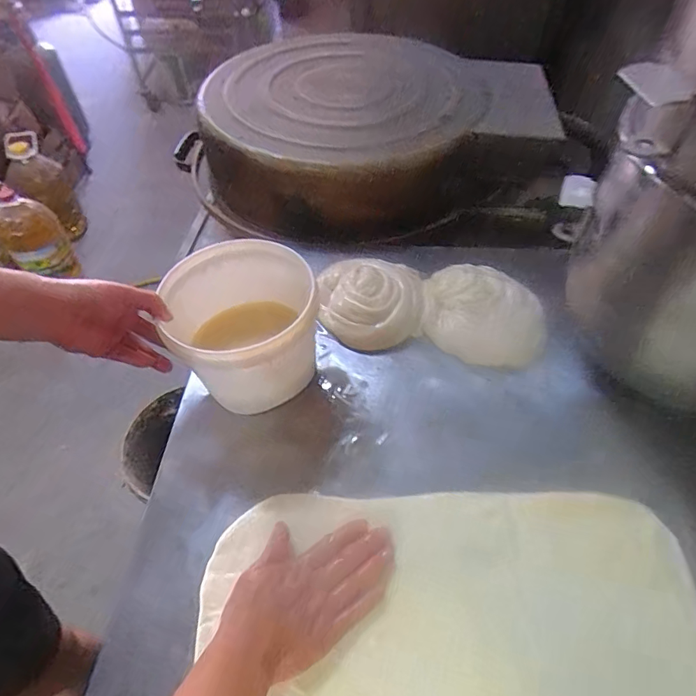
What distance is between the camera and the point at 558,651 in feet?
1.444

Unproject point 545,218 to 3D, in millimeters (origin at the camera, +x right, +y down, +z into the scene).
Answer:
(364, -238, 853)

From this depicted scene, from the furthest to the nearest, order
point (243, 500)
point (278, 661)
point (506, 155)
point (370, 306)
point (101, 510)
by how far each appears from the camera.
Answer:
point (101, 510), point (506, 155), point (370, 306), point (243, 500), point (278, 661)

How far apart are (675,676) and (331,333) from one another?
1.715 feet

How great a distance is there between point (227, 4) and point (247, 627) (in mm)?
2636

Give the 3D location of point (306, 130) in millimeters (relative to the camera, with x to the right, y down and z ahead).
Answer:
(-74, -383, 817)

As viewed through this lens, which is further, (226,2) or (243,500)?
(226,2)

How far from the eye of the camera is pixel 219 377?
0.554 metres

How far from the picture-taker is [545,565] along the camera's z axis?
489 mm

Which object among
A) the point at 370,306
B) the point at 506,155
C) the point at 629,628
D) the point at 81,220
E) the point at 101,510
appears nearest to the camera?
the point at 629,628

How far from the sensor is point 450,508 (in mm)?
530

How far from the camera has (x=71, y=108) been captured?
2137 mm

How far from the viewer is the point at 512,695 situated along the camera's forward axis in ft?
1.394

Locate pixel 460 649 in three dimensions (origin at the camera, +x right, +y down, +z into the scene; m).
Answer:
(0.109, 0.292, 0.449)

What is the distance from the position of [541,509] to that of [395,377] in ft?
0.794

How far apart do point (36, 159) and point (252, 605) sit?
2036 mm

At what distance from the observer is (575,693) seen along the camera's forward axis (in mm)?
418

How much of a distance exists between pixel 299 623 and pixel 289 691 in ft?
0.236

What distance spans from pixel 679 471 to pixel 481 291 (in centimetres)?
33.5

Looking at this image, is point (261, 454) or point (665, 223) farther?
point (261, 454)

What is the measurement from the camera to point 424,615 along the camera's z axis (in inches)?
18.36

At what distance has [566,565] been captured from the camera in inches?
19.19

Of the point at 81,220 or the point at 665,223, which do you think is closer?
the point at 665,223
